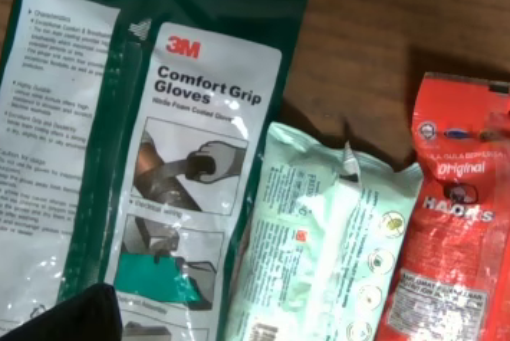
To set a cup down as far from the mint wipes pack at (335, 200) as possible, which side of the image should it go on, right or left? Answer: left
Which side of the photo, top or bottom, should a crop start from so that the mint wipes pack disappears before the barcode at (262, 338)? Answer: top
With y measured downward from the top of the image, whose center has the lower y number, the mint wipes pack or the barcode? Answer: the mint wipes pack
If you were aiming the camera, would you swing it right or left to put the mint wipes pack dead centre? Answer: right
